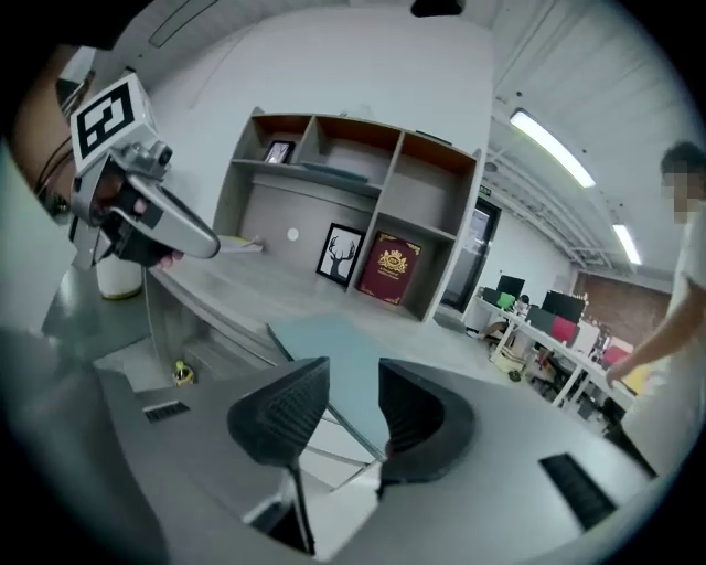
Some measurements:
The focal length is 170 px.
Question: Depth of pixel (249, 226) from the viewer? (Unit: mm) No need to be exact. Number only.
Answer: 666

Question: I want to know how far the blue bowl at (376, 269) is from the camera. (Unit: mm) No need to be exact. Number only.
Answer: Not in frame.

